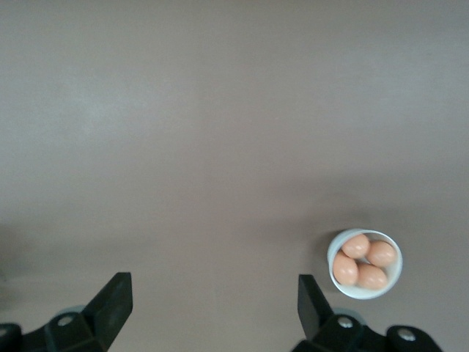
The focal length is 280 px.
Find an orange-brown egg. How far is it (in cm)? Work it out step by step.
Pixel: (344, 267)
Edge pixels: (345, 255), (345, 284)
Span in the image = 284 - 255 = 29 px
True span ≈ 4.7 cm
Distance = focal length · true span / span in the image = 280 · 4.7 / 29 = 45.4 cm
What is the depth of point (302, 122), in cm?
46.7
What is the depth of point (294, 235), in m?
0.494
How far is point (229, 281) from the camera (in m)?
0.504
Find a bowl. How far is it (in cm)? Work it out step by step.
Pixel: (393, 270)
Edge pixels: (328, 264), (401, 264)
Span in the image = 401 - 328 = 73 px
True span ≈ 12.2 cm
Distance = focal length · true span / span in the image = 280 · 12.2 / 73 = 46.8 cm
